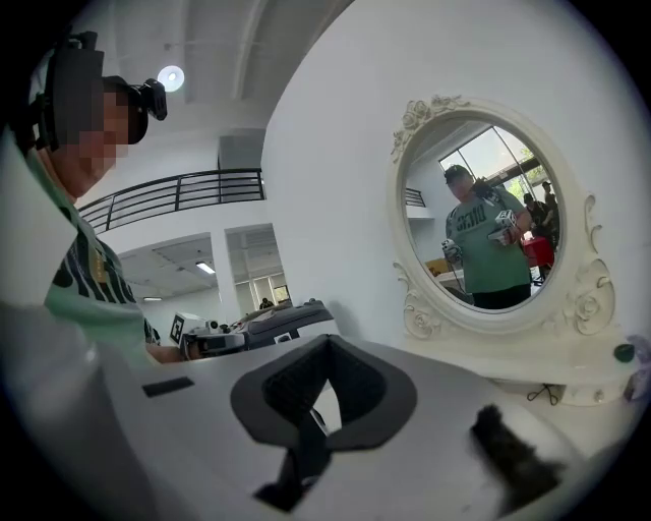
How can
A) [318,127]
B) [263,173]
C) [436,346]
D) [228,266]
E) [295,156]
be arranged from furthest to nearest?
[263,173], [228,266], [295,156], [318,127], [436,346]

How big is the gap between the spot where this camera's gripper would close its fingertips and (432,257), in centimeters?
50.1

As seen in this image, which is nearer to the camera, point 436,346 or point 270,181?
point 436,346

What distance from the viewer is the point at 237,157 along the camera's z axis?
2952 millimetres

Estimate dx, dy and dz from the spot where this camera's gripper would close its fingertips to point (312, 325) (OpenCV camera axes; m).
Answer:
(-0.073, 0.273, 0.628)

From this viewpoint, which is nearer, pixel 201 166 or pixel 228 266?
pixel 228 266

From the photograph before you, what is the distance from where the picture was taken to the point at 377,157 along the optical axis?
0.510 metres

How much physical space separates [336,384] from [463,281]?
501mm

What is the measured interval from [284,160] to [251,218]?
1.247 m

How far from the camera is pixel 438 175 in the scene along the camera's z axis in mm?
378

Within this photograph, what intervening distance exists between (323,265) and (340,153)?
701mm

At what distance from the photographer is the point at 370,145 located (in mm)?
518

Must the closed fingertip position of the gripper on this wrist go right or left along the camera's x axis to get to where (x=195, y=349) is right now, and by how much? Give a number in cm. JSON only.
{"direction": "left", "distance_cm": 25.6}

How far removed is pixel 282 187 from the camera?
1.591 meters

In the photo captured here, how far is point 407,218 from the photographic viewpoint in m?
0.497

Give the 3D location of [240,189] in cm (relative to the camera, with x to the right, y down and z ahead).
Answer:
(-166.3, -133.1, 251.7)

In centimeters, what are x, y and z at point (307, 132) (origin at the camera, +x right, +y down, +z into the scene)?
(-15.1, -91.4, 90.9)

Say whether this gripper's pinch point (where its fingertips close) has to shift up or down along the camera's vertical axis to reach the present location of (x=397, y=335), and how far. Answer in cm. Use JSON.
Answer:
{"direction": "down", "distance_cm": 27.1}

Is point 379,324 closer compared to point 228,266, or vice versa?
point 379,324

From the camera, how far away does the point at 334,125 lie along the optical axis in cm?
66.6

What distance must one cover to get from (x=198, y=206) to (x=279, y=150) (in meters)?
1.737

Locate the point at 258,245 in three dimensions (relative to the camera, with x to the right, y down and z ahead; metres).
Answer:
(-1.642, -0.342, 3.417)

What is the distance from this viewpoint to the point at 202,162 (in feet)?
8.029

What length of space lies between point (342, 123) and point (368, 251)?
0.657 metres

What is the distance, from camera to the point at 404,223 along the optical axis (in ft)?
1.633

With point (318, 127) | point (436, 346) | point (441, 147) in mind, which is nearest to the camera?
point (441, 147)

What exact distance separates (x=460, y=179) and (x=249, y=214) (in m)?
2.649
